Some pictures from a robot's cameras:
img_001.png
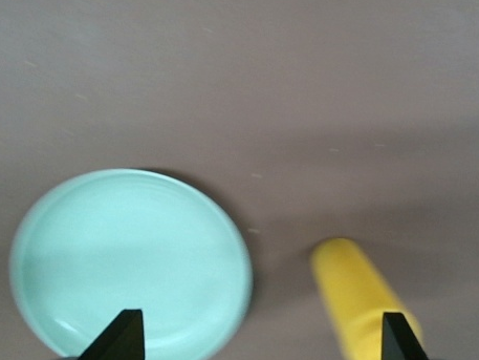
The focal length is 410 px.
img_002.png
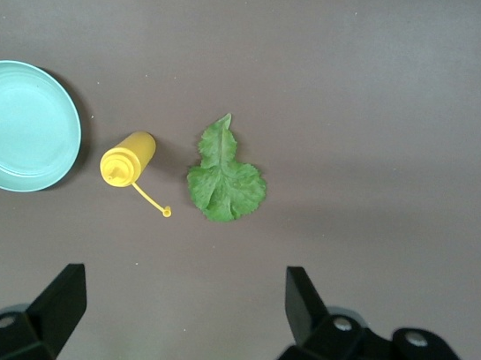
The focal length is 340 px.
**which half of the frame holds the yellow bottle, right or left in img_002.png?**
left

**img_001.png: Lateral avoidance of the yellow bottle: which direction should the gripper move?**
left

